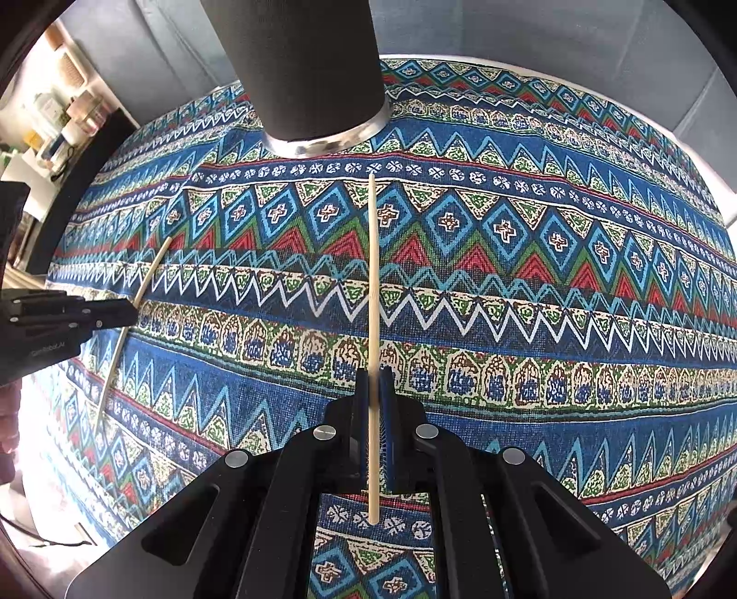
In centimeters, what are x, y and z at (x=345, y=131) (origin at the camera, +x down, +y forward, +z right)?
(-13.3, 18.5, -1.7)

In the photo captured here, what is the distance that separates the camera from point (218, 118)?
250 millimetres

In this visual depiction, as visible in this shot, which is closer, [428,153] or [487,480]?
[487,480]

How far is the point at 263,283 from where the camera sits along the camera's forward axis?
0.161 m

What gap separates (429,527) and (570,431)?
0.285ft

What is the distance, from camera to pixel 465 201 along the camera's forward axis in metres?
0.161

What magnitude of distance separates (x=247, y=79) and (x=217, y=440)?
0.778 feet

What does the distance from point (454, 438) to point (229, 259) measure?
169mm

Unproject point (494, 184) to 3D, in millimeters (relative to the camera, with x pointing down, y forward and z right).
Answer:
(-82, 163, 84)

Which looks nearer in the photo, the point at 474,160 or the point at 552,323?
the point at 552,323

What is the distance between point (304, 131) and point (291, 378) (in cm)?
17.2

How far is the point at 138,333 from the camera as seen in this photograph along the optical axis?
16.7cm

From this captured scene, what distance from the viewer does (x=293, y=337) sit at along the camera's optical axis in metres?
0.148

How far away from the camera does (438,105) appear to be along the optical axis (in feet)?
0.647

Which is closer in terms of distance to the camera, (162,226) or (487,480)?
(487,480)

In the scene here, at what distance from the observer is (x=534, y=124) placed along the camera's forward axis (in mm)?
178

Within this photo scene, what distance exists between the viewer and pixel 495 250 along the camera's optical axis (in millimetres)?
147

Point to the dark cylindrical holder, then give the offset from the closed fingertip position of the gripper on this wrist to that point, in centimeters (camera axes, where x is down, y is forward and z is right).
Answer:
(304, 69), offset (-18.6, 0.0, -4.1)
